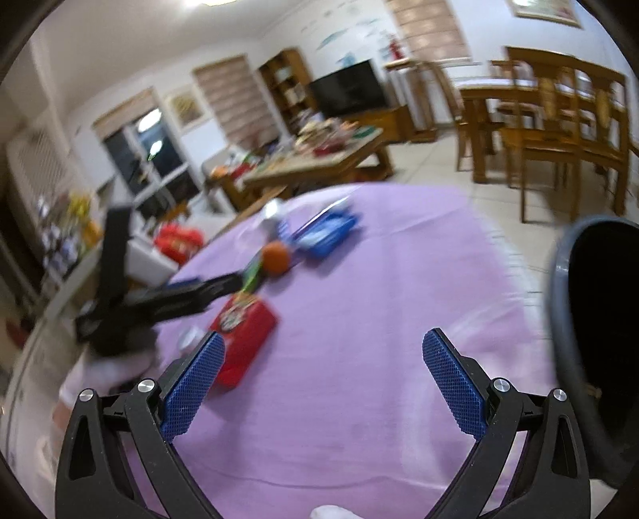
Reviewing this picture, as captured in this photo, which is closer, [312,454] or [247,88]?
[312,454]

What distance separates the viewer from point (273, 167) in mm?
2206

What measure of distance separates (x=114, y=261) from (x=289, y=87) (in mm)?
4457

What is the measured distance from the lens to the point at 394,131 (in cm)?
277.4

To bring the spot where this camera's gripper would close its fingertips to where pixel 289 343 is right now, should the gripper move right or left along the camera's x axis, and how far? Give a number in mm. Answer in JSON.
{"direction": "left", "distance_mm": 29}

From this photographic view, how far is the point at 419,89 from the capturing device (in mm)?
2309

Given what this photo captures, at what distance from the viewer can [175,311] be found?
6.59 inches

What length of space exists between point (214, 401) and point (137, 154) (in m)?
3.830

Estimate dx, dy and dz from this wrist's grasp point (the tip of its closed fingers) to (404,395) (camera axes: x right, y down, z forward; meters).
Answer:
(0.054, 0.047, 0.011)

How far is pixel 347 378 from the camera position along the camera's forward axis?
16.8 cm

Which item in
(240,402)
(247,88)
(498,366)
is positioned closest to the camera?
(498,366)

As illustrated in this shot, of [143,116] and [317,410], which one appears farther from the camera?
[143,116]

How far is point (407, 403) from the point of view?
0.135m

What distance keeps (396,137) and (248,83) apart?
9.025ft

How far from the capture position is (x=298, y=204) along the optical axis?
437 mm

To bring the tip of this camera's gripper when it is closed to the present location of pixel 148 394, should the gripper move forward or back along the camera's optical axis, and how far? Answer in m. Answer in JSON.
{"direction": "back", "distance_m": 0.073}

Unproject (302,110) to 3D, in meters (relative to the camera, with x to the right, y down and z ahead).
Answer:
(-0.301, -2.681, 3.595)

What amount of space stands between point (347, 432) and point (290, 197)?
115.0cm

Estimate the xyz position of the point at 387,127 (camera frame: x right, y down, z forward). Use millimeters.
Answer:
(880, -1849, 2792)

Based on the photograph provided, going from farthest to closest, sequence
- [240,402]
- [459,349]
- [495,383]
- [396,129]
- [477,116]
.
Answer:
1. [396,129]
2. [477,116]
3. [240,402]
4. [459,349]
5. [495,383]

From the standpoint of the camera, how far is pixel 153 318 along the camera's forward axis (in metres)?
0.158

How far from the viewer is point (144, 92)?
7.281 ft

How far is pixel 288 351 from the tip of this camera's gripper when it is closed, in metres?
0.091

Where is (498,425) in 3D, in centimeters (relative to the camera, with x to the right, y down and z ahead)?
(5.1, 4.5, 4.6)

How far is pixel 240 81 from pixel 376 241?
178.46 inches

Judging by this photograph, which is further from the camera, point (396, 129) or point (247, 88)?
point (247, 88)

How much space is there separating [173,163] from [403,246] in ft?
12.640
